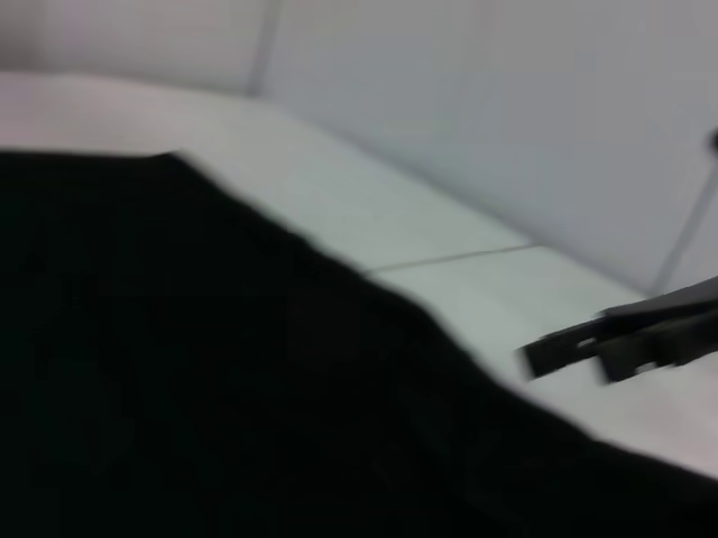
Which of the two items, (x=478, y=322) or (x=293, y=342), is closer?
(x=293, y=342)

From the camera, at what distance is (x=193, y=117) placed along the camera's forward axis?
1.059 meters

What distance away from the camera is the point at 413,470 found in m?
0.402

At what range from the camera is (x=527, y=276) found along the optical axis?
2.828 ft

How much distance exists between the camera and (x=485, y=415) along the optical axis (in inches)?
19.03

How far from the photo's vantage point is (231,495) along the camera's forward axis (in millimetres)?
337

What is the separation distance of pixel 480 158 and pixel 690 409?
0.512 m

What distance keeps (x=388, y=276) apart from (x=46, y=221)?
322mm

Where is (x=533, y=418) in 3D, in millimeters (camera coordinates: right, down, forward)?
(132, 106, 499)

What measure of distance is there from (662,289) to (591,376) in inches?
13.92

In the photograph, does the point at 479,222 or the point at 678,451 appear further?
the point at 479,222

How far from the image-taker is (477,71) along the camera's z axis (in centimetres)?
101.8

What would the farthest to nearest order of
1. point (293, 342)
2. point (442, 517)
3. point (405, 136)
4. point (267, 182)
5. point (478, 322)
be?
point (405, 136)
point (267, 182)
point (478, 322)
point (293, 342)
point (442, 517)

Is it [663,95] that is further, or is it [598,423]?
[663,95]

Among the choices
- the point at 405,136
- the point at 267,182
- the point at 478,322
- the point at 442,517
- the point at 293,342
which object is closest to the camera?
the point at 442,517

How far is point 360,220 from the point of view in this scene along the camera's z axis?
2.801 ft

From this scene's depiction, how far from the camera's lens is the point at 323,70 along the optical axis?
46.12 inches

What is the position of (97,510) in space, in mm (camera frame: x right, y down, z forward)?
(-112, 105, 304)

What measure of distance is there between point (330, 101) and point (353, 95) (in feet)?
0.163

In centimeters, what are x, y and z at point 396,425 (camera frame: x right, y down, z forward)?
(2.9, 9.8, 44.0)

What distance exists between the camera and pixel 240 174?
86.2cm

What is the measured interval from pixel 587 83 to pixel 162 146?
1.867 feet

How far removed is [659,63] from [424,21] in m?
0.349
